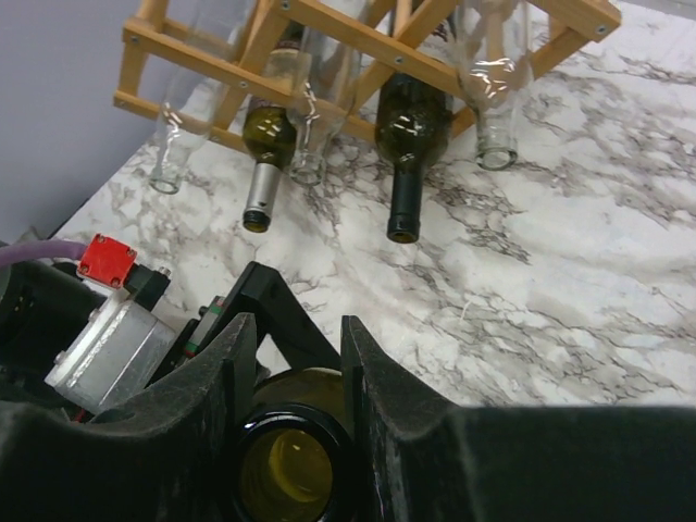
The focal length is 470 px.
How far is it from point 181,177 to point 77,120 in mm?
323

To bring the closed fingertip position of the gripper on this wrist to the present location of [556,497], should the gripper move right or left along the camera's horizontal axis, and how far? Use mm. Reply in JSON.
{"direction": "right", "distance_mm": 28}

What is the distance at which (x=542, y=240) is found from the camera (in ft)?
1.535

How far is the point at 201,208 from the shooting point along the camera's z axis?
616 millimetres

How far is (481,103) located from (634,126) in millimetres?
225

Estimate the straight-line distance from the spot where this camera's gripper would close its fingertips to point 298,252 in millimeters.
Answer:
398

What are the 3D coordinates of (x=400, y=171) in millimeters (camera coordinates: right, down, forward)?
(48, -83, 441)

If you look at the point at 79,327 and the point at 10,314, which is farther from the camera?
the point at 79,327

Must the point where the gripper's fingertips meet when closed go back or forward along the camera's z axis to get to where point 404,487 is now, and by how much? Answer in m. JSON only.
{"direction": "back", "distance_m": 0.118}

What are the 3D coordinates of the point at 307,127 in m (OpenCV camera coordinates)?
(-0.036, -0.117, 0.414)

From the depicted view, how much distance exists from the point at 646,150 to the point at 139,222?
606 mm

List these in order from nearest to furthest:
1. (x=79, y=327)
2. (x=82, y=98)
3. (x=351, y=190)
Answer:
(x=79, y=327) < (x=351, y=190) < (x=82, y=98)

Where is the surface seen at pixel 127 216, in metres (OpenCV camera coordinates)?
(-0.314, -0.063, 0.652)

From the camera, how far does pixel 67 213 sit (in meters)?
0.727

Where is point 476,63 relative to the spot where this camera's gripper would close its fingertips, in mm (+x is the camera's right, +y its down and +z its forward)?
(114, -173, 224)

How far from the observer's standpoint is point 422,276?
0.488 metres

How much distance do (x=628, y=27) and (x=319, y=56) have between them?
365 millimetres

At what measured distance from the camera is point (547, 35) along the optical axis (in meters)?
0.408

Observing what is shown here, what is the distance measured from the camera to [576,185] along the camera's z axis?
48.2 cm

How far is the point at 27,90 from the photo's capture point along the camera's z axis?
1.945 feet

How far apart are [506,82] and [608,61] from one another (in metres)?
0.247

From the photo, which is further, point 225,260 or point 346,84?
point 225,260

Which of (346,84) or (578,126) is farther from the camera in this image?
(578,126)

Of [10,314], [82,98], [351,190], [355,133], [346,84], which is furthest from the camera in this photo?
[82,98]

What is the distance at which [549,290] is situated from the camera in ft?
1.464

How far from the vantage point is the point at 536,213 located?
48.1 cm

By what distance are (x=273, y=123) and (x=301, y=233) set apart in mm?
129
